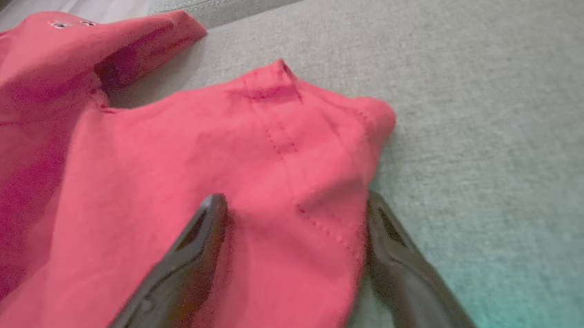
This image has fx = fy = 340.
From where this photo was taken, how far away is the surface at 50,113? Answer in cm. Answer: The surface at 50,113 sits about 13.9 cm away.
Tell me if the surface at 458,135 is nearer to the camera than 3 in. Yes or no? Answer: No
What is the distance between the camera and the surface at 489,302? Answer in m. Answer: The surface at 489,302 sits about 0.080 m away.
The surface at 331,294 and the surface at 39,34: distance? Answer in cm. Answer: Around 19.1 cm.
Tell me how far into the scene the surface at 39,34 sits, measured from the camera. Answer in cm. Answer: Estimated at 17.1 cm.
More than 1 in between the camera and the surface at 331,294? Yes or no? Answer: Yes
